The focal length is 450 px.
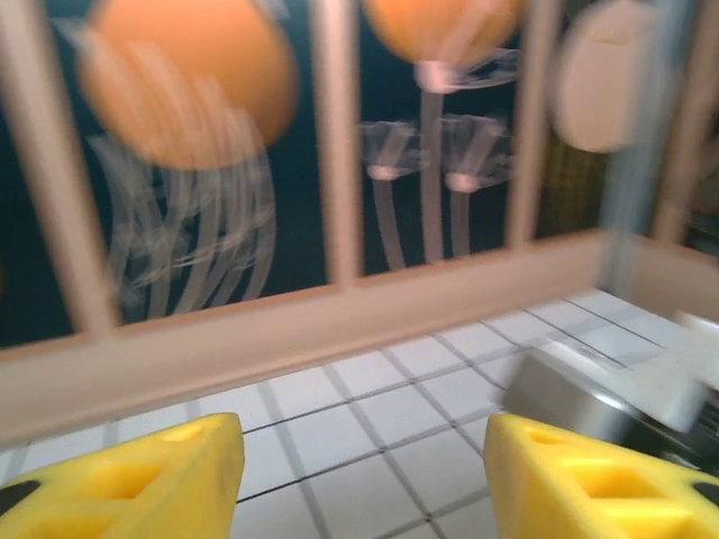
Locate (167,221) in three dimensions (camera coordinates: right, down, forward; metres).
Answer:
(-0.245, -0.065, 0.573)

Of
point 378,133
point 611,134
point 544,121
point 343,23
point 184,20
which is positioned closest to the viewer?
point 184,20

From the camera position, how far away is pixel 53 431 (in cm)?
57.6

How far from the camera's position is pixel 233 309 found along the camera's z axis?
647 millimetres

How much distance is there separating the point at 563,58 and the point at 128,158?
686 mm

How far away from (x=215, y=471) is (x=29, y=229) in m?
0.57

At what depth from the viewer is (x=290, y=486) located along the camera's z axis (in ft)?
1.57

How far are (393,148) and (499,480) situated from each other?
2.039 feet

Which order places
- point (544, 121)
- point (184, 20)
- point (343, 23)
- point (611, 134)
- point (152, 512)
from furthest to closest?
point (611, 134) → point (544, 121) → point (343, 23) → point (184, 20) → point (152, 512)

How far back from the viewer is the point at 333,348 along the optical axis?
0.73m

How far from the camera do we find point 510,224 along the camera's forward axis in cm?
80.5

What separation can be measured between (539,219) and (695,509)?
83.7 centimetres

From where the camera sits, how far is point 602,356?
2.239 feet

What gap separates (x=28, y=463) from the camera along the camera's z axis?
517 mm

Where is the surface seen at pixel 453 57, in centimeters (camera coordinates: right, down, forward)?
(14.2, -31.8, 65.5)

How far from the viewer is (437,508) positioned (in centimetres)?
44.6

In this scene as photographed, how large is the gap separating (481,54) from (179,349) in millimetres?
627

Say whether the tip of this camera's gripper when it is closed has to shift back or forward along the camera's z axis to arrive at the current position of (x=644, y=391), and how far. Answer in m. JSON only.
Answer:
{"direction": "forward", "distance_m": 0.020}

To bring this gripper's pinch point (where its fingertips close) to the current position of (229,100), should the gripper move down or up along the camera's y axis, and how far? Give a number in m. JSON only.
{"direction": "up", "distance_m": 0.249}

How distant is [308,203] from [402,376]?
11.31 inches

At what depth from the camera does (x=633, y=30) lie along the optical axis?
0.77 m

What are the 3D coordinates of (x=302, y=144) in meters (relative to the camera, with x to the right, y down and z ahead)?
(-0.075, -0.175, 0.609)

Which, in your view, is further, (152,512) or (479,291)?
(479,291)

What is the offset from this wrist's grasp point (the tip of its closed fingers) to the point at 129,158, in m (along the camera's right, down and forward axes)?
(-0.275, -0.170, 0.437)

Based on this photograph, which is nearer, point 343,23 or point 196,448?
point 196,448

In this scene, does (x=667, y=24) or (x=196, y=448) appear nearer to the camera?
(x=196, y=448)

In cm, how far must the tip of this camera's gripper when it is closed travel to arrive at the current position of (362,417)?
50.6
